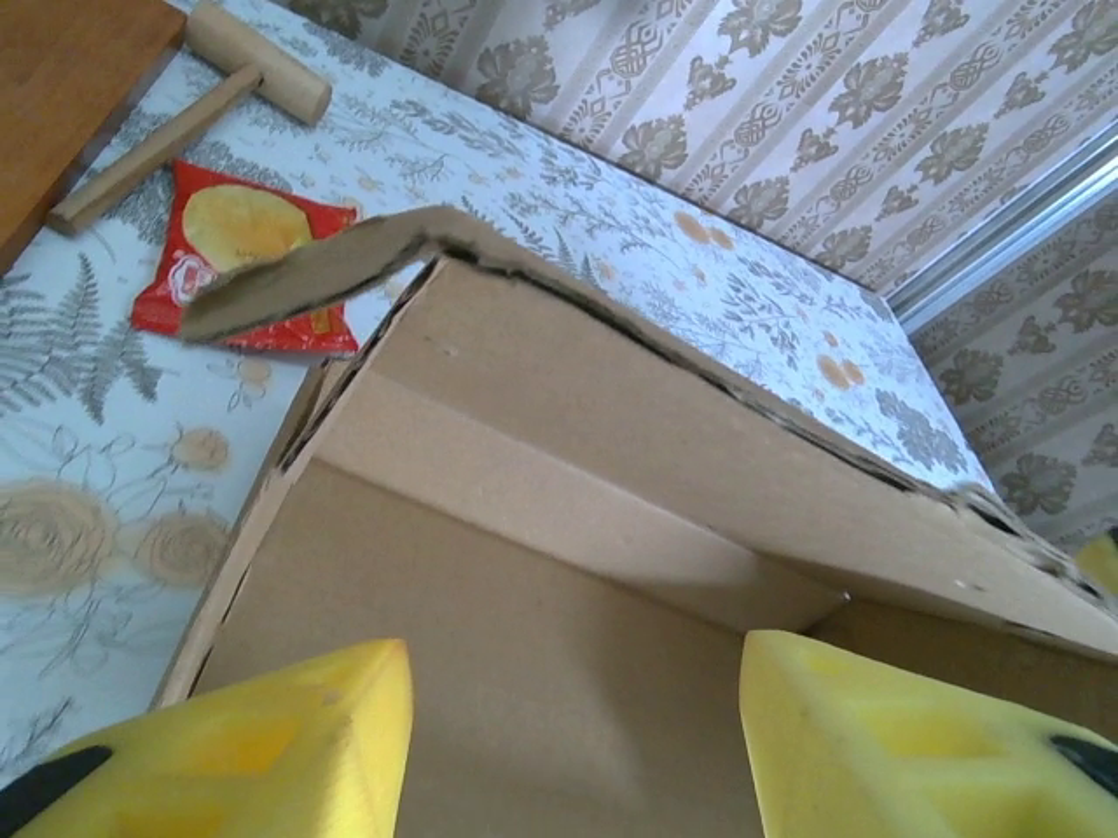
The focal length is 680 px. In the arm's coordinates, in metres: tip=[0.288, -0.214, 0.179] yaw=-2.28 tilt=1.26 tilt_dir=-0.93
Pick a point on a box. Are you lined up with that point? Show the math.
Box: pixel (537, 493)
Spot straight below the gripper: below the image
Offset right in the image ≈ 0.062 m
Offset up in the image ≈ 0.128 m
Image right, in the arm's axes = (cos(yaw), sin(yaw)) = (cos(-2.28), sin(-2.28)) = (-0.651, -0.759)
Image up, in the arm's axes = (-sin(yaw), cos(yaw)) = (0.759, -0.651)
Move = offset right * image right + offset up * image up = 0.062 * (-0.651, -0.759) + 0.128 * (0.759, -0.651) = (0.057, -0.130) m
Target = tip + move = (0.288, -0.214) + (0.057, -0.130) = (0.345, -0.344) m
Distance to move = sqrt(0.057^2 + (-0.130)^2) = 0.142 m
Lined up (within 0.02 m)? 0.142 >= 0.02, so no
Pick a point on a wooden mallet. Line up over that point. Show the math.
Wooden mallet: pixel (227, 42)
Spot straight below the gripper: below the image
Offset right in the image ≈ -0.131 m
Offset up in the image ≈ 0.349 m
Image right, in the arm's axes = (cos(yaw), sin(yaw)) = (cos(-2.28), sin(-2.28)) = (-0.651, -0.759)
Image up, in the arm's axes = (-sin(yaw), cos(yaw)) = (0.759, -0.651)
Move = offset right * image right + offset up * image up = -0.131 * (-0.651, -0.759) + 0.349 * (0.759, -0.651) = (0.350, -0.128) m
Target = tip + move = (0.288, -0.214) + (0.350, -0.128) = (0.638, -0.342) m
Distance to move = sqrt(0.350^2 + (-0.128)^2) = 0.373 m
Lined up already (within 0.02 m)? 0.373 >= 0.02, so no
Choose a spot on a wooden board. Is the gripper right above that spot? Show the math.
Wooden board: pixel (79, 60)
Spot straight below the gripper: below the image
Offset right in the image ≈ -0.169 m
Offset up in the image ≈ 0.280 m
Image right, in the arm's axes = (cos(yaw), sin(yaw)) = (cos(-2.28), sin(-2.28)) = (-0.651, -0.759)
Image up, in the arm's axes = (-sin(yaw), cos(yaw)) = (0.759, -0.651)
Move = offset right * image right + offset up * image up = -0.169 * (-0.651, -0.759) + 0.280 * (0.759, -0.651) = (0.323, -0.054) m
Target = tip + move = (0.288, -0.214) + (0.323, -0.054) = (0.611, -0.268) m
Distance to move = sqrt(0.323^2 + (-0.054)^2) = 0.327 m
Lined up (within 0.02 m)? 0.327 >= 0.02, so no
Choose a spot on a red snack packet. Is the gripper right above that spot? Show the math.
Red snack packet: pixel (231, 222)
Spot straight below the gripper: below the image
Offset right in the image ≈ -0.086 m
Offset up in the image ≈ 0.226 m
Image right, in the arm's axes = (cos(yaw), sin(yaw)) = (cos(-2.28), sin(-2.28)) = (-0.651, -0.759)
Image up, in the arm's axes = (-sin(yaw), cos(yaw)) = (0.759, -0.651)
Move = offset right * image right + offset up * image up = -0.086 * (-0.651, -0.759) + 0.226 * (0.759, -0.651) = (0.228, -0.082) m
Target = tip + move = (0.288, -0.214) + (0.228, -0.082) = (0.516, -0.296) m
Distance to move = sqrt(0.228^2 + (-0.082)^2) = 0.242 m
Lined up (within 0.02 m)? 0.242 >= 0.02, so no
